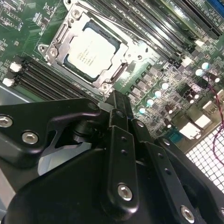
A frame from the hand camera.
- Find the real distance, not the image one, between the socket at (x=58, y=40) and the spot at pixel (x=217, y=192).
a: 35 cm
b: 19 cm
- b
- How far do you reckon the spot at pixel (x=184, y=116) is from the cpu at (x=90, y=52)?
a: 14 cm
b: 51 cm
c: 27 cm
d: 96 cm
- a
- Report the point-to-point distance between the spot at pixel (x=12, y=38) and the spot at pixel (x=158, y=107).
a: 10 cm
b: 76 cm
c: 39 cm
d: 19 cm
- d
